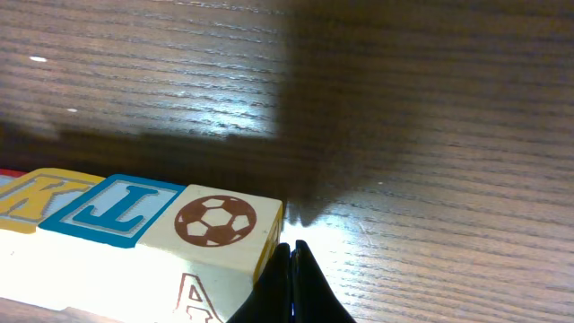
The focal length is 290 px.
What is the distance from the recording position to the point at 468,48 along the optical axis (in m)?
0.076

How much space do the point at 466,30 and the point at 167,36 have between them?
0.082m

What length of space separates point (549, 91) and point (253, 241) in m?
0.089

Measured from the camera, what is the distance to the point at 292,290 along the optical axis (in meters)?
0.068

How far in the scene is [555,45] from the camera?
0.073 meters

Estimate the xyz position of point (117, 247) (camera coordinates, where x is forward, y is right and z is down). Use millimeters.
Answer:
(74, -43, 22)

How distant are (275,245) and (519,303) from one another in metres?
0.094

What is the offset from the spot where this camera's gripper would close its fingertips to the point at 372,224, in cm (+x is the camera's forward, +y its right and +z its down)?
(0.6, 3.1, -1.2)

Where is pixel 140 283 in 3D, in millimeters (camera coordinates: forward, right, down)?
(78, -39, 33)

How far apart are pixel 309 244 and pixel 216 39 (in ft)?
0.248

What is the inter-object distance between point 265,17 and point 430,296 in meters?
0.114

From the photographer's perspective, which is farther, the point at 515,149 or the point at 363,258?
the point at 363,258

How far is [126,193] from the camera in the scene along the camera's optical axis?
92 millimetres

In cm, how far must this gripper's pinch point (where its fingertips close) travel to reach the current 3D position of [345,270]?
2.9

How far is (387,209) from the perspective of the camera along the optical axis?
0.320 feet

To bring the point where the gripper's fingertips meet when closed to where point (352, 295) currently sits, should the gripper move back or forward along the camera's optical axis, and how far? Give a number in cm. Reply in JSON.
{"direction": "forward", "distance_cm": 2.0}

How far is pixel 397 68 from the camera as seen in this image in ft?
0.262

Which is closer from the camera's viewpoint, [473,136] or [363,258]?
[473,136]

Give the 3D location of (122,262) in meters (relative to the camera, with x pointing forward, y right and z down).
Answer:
(0.076, -0.042, 0.027)

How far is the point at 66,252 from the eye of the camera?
0.256 ft

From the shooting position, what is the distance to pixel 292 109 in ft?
0.289

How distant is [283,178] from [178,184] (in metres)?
0.038

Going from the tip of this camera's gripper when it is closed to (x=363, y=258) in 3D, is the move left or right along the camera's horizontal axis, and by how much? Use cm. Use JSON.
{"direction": "right", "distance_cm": 2.9}

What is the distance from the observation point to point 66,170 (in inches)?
4.27
